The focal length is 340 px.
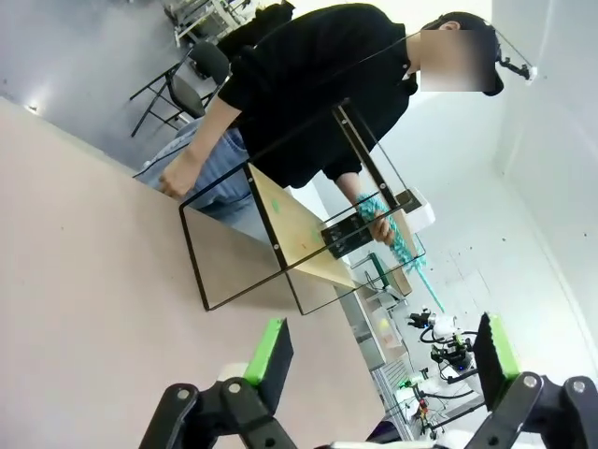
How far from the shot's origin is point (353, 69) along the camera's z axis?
715mm

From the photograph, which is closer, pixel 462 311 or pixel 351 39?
pixel 351 39

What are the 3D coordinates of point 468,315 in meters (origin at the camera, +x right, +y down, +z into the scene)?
(1.453, 0.736, 2.585)

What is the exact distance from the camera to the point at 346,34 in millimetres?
667

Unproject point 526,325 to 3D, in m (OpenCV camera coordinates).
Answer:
(1.979, 0.838, 2.392)

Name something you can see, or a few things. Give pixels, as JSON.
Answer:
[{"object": "shelf", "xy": [299, 235]}]

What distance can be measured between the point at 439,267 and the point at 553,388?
297.2 cm

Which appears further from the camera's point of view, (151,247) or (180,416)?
(151,247)

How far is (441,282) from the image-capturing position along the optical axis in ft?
9.012

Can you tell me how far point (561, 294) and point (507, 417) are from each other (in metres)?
3.343

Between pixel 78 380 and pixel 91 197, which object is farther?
pixel 91 197

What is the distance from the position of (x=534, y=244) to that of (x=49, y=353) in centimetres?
343.7

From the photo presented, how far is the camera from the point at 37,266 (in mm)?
320

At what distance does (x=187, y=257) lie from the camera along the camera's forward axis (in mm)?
734

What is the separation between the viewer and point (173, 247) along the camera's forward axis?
2.274 feet

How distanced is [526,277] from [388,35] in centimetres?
277.4

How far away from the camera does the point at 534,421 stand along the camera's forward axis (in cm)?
7.7

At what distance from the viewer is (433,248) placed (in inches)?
113.30
